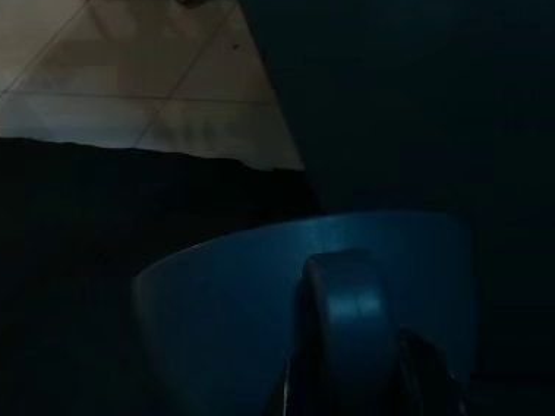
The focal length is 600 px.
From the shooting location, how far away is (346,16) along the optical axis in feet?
1.39

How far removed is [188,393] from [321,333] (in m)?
0.04

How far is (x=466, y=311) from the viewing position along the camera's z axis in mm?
135

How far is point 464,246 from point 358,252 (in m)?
0.05

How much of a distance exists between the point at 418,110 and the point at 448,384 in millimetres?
405

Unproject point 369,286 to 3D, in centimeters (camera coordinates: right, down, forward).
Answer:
(1.5, 1.2, 9.3)

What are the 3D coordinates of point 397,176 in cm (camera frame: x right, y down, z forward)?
(10.7, -2.8, 52.2)

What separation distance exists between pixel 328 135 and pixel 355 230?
395mm

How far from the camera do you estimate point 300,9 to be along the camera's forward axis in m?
0.42

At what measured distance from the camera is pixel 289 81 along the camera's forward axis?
0.47 m

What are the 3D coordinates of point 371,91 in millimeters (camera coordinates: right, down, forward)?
(74, -91, 466)

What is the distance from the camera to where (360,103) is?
47.6cm

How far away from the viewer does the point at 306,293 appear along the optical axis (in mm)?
106

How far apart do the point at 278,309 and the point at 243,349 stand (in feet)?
0.04

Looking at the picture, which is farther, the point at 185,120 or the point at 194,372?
the point at 185,120

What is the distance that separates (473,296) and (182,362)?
71 mm

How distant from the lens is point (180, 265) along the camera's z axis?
12.0cm

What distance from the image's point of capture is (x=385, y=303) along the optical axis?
0.303 feet

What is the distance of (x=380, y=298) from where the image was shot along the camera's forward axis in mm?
92
